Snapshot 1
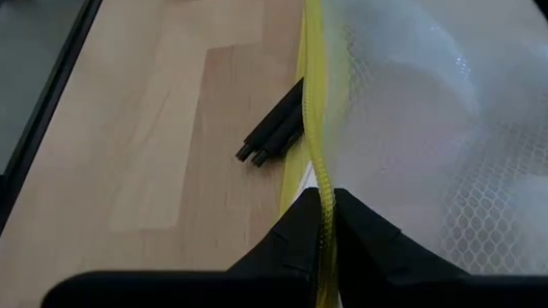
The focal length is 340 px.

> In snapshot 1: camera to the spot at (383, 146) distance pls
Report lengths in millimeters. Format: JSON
{"answer_mm": 174}
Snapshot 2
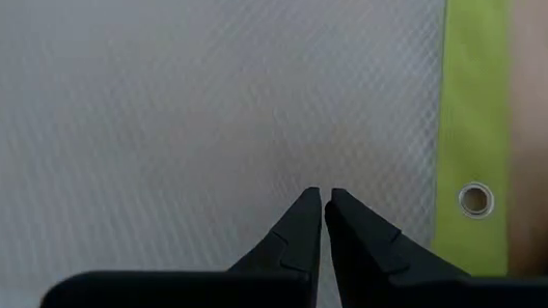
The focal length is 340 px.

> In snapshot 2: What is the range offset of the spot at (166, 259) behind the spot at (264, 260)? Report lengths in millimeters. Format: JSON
{"answer_mm": 58}
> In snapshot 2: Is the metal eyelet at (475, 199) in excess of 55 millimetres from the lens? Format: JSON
{"answer": true}
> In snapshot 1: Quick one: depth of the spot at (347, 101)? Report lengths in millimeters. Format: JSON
{"answer_mm": 187}
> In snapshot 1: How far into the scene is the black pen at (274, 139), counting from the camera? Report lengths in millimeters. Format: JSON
{"answer_mm": 193}
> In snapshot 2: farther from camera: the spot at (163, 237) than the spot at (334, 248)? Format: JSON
{"answer": true}
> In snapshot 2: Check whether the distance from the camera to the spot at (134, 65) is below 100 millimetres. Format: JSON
{"answer": false}
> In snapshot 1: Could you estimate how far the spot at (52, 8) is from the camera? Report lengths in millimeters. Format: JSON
{"answer_mm": 2052}
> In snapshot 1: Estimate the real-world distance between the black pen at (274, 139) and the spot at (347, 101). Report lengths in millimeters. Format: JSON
{"answer_mm": 47}
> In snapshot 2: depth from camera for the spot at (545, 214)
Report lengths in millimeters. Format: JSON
{"answer_mm": 128}
